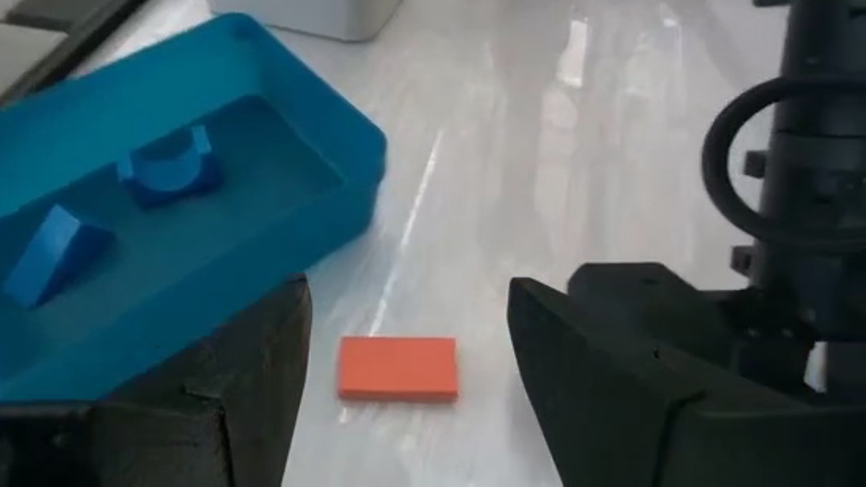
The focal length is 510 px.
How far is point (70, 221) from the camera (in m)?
0.316
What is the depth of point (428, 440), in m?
0.255
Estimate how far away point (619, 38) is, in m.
0.434
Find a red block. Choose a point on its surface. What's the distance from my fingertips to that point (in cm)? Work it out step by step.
Where the fingertips would meet: at (413, 296), depth ≈ 11.0 cm
Red block: at (398, 368), depth ≈ 26.3 cm
Ahead = object depth − fingertip depth = 26.3 − 11.0 = 15.3 cm
Right of the fingertips ≈ 0.7 cm
Down from the fingertips ≈ 6.4 cm
Straight-line distance = √(ahead² + right² + down²) = √(15.3² + 0.7² + 6.4²) = 16.6 cm
